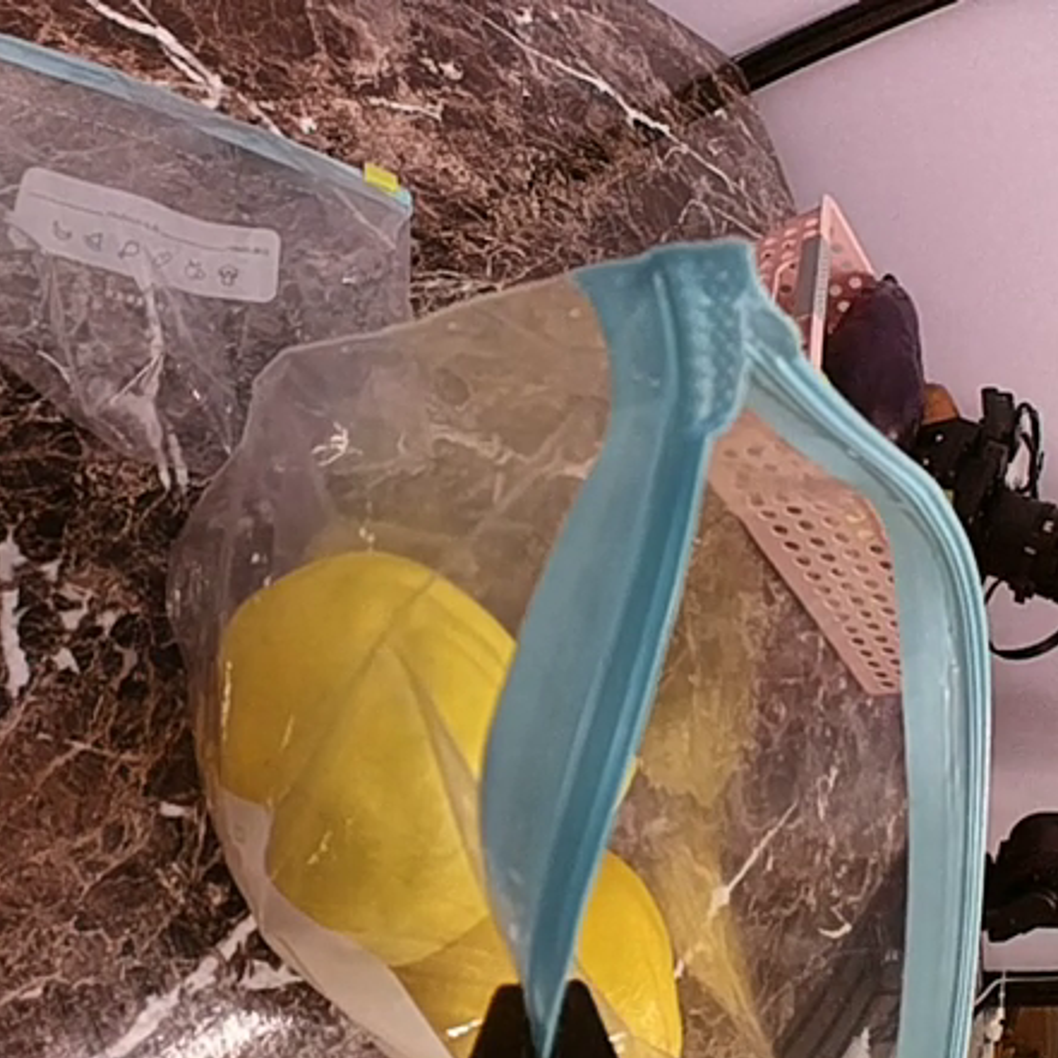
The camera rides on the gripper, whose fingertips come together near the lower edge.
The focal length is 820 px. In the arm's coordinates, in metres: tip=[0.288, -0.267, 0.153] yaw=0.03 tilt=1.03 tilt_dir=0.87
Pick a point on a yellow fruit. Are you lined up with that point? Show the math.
Yellow fruit: at (622, 948)
Going straight down, the gripper lands at: (133, 899)
Error right in the image ≈ 0.082 m
Error up in the image ≈ -0.007 m
Image right, in the arm's axes = (cos(yaw), sin(yaw)) = (cos(0.03), sin(0.03)) = (1.000, 0.030)
Image up, in the arm's axes = (-sin(yaw), cos(yaw)) = (-0.030, 1.000)
Move = error right * image right + error up * image up = 0.082 * (1.000, 0.030) + (-0.007) * (-0.030, 1.000) = (0.082, -0.005) m
Goal = tip + move = (0.288, -0.267) + (0.082, -0.005) = (0.370, -0.272) m
Distance to move = sqrt(0.082^2 + (-0.005)^2) = 0.082 m
Lined up (within 0.02 m)? 0.082 >= 0.02, so no
